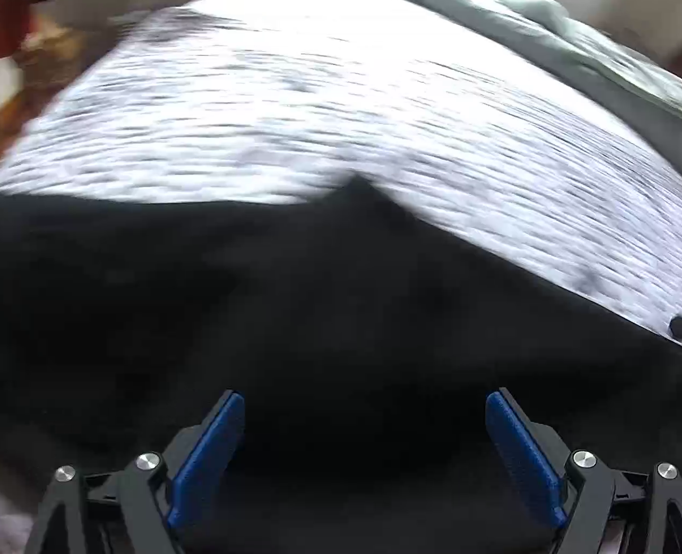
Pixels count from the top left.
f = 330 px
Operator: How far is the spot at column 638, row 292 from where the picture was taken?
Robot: Estimated at 25.2 cm.
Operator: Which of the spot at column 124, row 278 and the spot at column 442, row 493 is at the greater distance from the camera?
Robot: That's the spot at column 124, row 278.
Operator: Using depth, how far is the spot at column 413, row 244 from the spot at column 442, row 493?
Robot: Looks like 15.9 cm.
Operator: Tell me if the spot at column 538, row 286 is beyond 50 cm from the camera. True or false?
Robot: false
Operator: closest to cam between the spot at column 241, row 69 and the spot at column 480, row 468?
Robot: Closer: the spot at column 480, row 468
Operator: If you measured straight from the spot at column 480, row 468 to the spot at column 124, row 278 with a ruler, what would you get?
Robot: Looks like 24.3 cm.
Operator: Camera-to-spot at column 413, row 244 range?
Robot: Somewhere near 22.1 cm.
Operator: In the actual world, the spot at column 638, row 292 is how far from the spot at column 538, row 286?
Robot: The distance is about 17.1 cm.
